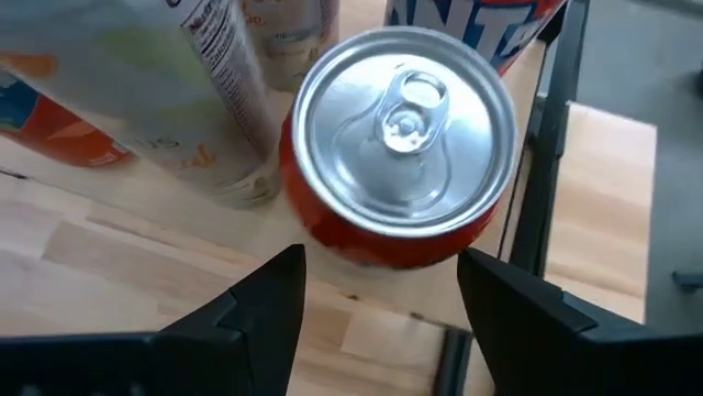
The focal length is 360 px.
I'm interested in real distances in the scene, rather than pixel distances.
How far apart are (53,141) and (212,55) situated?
123 mm

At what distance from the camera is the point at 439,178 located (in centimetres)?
9.1

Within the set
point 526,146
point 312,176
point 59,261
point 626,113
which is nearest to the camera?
point 312,176

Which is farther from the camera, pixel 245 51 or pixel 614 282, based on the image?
pixel 614 282

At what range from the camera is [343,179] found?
0.294ft

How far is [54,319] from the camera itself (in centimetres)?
31.2

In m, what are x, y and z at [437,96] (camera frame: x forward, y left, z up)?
(0.091, -0.020, 0.026)

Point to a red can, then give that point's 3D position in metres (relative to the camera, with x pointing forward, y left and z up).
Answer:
[398, 143], at (0.087, -0.010, 0.013)

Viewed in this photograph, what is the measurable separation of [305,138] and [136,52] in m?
0.040

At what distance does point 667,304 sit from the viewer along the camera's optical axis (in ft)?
4.193

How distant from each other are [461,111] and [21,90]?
15.5cm

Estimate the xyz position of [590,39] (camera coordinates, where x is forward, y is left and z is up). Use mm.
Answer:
(1511, -996, 685)

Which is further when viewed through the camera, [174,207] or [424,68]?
[174,207]

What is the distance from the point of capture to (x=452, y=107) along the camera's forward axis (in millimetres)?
95

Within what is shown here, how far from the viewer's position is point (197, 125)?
0.340ft

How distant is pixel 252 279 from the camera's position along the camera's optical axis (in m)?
0.079

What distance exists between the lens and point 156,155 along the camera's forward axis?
113mm

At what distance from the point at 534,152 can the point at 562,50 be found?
0.271ft
